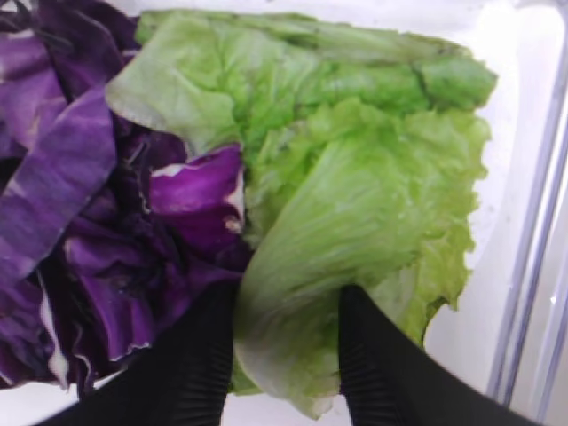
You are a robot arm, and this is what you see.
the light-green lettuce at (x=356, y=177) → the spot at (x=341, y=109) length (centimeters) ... 1.8
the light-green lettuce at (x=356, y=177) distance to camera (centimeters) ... 9.5
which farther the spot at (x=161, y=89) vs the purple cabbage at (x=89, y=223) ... purple cabbage at (x=89, y=223)
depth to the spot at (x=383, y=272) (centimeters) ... 11.0
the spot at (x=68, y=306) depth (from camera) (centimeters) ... 14.1
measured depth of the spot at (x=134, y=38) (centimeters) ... 11.5
